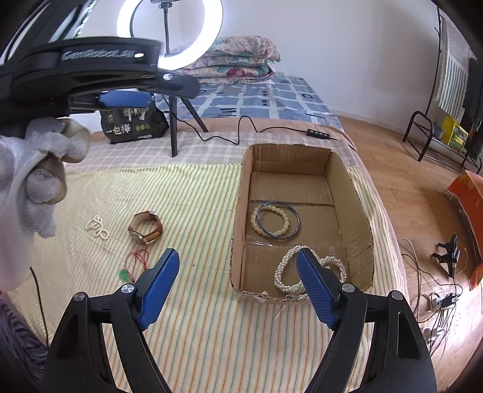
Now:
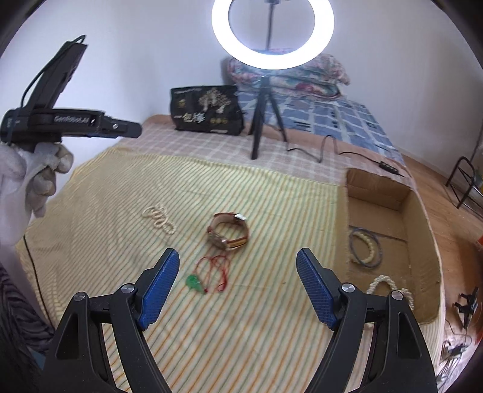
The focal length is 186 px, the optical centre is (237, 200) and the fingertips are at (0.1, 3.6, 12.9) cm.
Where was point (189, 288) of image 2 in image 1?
[122, 281]
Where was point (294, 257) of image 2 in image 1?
[202, 241]
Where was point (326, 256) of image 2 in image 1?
[232, 236]
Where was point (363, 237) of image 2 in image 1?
[275, 209]
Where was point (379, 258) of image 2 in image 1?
[296, 228]
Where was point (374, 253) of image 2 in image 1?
[289, 224]
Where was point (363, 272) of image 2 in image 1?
[277, 245]
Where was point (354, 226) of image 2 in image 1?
[265, 200]
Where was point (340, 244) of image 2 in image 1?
[237, 220]
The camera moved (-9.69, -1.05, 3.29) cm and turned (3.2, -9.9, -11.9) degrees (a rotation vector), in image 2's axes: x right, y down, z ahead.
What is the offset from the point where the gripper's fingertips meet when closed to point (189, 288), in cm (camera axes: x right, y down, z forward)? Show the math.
Match in image 1: (122, 281)
Lens distortion: too large to triangulate
Depth by eye: about 21.4 cm
Right of the camera: about -6.2 cm
Down from the camera: about 11.1 cm
Offset = (right, down, depth) - fingertips = (-6.2, 11.1, 21.4) - (0.1, 3.6, 12.9) = (-6.3, 7.5, 8.5) cm
Would closing now pinch that exact spot? no
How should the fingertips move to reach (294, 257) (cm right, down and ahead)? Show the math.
Match in image 1: (202, 241)
Lens distortion: too large to triangulate
Depth by eye: about 24.0 cm
Right of the camera: about 7.8 cm
Down from the camera: about 7.8 cm
Offset = (right, down, depth) - fingertips = (7.8, 7.8, 24.0) - (0.1, 3.6, 12.9) = (7.7, 4.2, 11.1) cm
Would closing now pinch that exact spot? no
